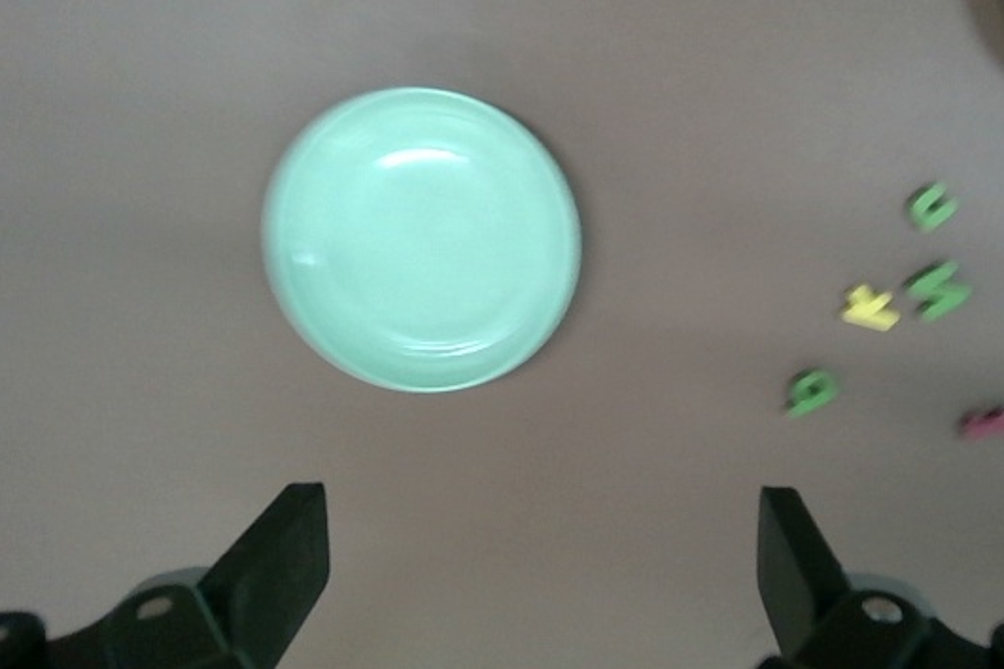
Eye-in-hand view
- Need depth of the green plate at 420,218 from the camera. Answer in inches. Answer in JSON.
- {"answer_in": 19.4}
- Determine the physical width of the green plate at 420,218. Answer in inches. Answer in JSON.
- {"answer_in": 8.1}
